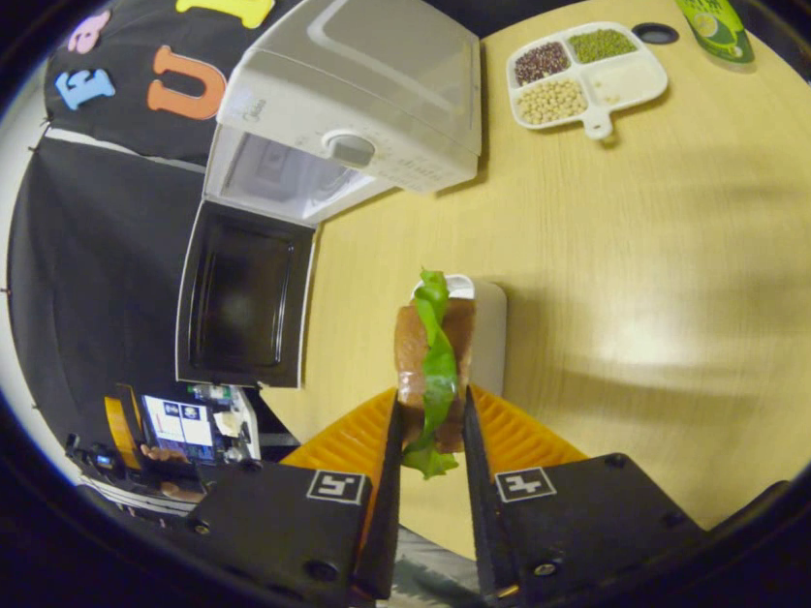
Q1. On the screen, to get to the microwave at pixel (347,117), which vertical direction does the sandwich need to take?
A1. Up

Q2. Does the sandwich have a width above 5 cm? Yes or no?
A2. No

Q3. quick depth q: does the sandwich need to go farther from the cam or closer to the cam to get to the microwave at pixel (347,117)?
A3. Farther

